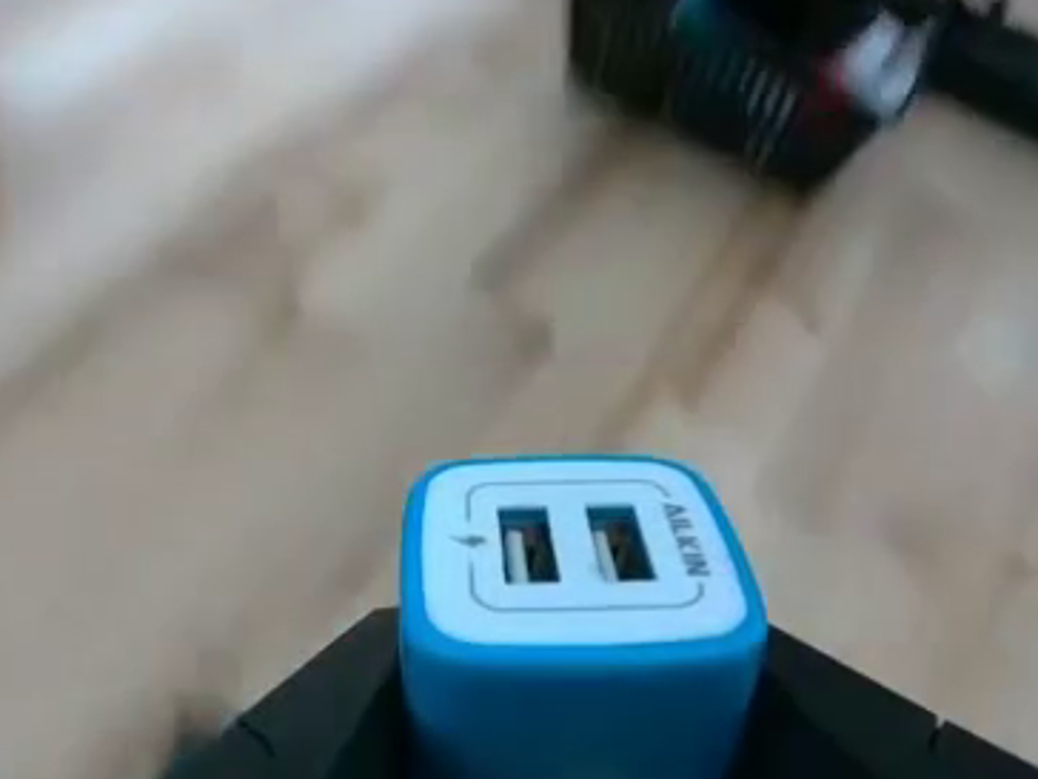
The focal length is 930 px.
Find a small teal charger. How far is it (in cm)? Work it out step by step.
Pixel: (580, 600)
Edges: (406, 694), (751, 694)
Apparent span = 751 - 406 = 345 px
Physical span ~ 3.0 cm
Distance = focal length * physical span / apparent span = 930 * 3.0 / 345 = 8.1 cm
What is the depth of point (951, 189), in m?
0.431
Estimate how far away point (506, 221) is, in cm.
36.7
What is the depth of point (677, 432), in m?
0.321
